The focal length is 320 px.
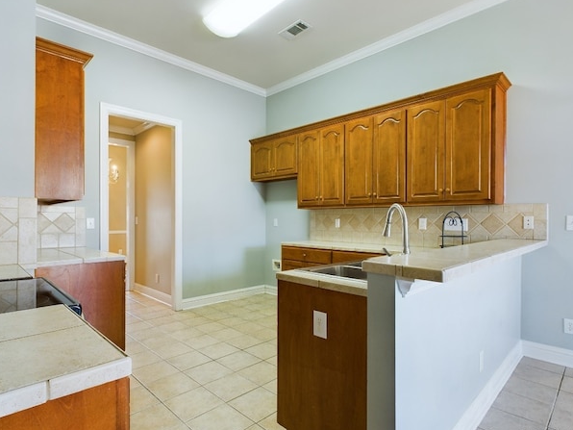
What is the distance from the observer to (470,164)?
2781mm

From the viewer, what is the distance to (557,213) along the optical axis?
8.73 feet

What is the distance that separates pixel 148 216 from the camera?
5.02 metres

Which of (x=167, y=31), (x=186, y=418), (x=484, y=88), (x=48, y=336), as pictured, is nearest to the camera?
(x=48, y=336)

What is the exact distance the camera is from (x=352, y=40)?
3678 millimetres

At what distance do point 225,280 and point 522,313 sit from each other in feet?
11.1

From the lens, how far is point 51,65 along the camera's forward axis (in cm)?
229

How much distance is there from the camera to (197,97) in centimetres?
426

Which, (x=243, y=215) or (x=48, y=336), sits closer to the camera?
(x=48, y=336)

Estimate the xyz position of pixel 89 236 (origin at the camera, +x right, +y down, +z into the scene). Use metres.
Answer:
(-2.03, 0.22, 3.25)

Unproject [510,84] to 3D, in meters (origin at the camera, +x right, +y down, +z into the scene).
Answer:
(1.96, -1.14, 2.86)

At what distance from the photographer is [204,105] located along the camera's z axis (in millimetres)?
4338

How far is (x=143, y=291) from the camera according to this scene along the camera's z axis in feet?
16.6

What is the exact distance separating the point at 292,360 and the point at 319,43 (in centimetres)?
344

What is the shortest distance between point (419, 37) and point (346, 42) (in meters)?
0.77

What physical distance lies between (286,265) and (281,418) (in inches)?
94.3

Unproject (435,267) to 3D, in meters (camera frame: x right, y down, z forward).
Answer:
(0.50, 0.18, 1.08)

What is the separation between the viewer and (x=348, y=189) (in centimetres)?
362

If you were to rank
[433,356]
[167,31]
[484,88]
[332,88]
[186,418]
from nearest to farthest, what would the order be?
[433,356]
[186,418]
[484,88]
[167,31]
[332,88]

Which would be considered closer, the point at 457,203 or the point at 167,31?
the point at 457,203

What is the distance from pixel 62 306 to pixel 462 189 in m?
2.94

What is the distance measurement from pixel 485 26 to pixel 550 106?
0.96 meters

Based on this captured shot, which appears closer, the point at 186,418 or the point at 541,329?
the point at 186,418
